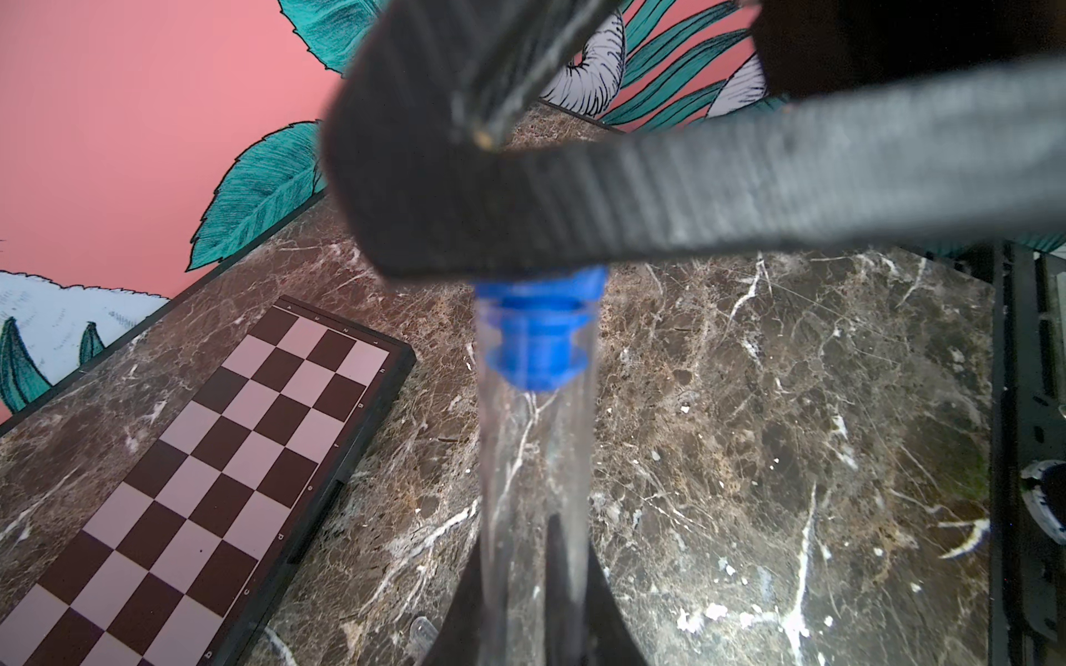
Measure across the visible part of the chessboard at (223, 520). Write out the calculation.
Physical span ≈ 14.8 cm
Endpoints: (144, 453), (291, 578)
Span in pixels = √((291 - 144)² + (578 - 453)²) = 193 px
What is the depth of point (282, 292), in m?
0.398
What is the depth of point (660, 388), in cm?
34.9
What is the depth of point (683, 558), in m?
0.279
